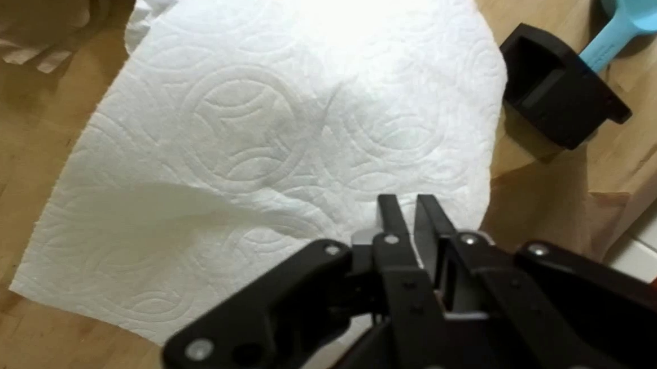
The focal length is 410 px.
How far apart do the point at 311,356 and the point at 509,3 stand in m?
0.279

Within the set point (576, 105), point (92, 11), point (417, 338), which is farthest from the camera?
point (576, 105)

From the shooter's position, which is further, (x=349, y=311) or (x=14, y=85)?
(x=14, y=85)

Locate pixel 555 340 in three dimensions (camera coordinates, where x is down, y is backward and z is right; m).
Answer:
(0.029, -0.077, 0.042)

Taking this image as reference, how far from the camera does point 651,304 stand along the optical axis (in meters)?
0.097

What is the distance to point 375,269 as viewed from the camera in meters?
0.114

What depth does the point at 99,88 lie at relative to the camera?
0.841 ft

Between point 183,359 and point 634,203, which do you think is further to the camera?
point 634,203

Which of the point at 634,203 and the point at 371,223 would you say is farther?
the point at 634,203

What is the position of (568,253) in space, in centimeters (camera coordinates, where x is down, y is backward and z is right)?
(2.0, -12.0, 7.0)

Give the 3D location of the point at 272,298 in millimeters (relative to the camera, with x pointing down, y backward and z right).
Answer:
(27, -99, -13)

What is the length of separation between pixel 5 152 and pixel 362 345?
27.7cm

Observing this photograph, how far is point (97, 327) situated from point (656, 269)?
0.525 m

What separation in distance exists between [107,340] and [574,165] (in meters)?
0.412

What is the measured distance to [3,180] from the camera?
267mm

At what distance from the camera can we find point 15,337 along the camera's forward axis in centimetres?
31.7

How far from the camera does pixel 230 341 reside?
8.6 cm

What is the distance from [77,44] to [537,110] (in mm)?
291

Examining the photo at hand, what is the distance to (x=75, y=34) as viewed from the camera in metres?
0.240

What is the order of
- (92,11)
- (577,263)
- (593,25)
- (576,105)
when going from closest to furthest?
(577,263), (92,11), (576,105), (593,25)

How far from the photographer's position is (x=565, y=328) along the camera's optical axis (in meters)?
0.082

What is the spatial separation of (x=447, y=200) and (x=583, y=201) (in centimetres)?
25.9

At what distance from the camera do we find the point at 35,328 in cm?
31.7
